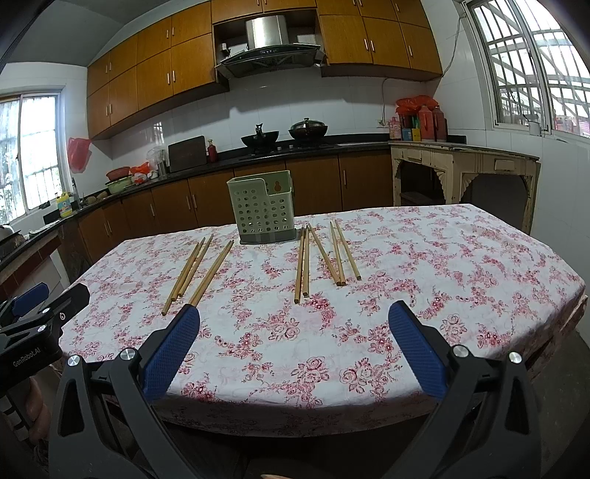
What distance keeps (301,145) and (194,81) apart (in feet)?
3.589

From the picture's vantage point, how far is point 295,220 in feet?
2.012

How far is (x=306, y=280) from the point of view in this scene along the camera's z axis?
342 millimetres

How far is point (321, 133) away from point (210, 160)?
1077mm

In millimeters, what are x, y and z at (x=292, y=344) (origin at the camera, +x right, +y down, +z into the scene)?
(-2, 118, 237)

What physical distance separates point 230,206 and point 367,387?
64.74 inches

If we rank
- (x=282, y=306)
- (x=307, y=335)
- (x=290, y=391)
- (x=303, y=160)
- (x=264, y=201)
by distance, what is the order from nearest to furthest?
(x=290, y=391), (x=307, y=335), (x=282, y=306), (x=264, y=201), (x=303, y=160)

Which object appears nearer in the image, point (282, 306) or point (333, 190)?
point (282, 306)

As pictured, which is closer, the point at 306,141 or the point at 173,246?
the point at 173,246

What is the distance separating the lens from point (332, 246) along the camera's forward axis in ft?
1.473

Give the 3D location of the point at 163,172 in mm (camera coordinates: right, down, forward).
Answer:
(-1355, -690, 1997)

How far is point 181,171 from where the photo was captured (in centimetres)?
197.1

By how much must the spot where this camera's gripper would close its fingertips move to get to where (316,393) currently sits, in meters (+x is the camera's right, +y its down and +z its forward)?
(0.019, 0.107, 0.047)

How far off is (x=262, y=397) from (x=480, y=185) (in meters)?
1.675

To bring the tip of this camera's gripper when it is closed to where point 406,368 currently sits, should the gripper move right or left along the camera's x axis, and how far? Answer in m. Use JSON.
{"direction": "right", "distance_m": 0.111}

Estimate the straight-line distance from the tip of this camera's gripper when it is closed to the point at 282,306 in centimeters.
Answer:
18.1

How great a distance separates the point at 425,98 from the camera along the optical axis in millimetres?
1616

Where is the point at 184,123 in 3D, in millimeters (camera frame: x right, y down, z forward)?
(-1121, -1174, 1894)

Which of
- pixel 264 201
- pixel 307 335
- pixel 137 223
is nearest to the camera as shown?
pixel 307 335

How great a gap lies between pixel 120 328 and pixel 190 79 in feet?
6.475

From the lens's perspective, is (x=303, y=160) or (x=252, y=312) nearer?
(x=252, y=312)

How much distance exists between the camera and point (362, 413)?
16.0 cm

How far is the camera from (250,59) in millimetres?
1341

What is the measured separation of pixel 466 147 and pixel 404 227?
0.644 metres

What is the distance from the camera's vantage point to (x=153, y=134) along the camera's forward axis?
1914mm

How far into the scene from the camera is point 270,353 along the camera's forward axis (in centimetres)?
22.8

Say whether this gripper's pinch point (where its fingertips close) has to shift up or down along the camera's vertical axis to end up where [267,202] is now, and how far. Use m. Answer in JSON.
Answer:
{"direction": "up", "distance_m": 0.112}
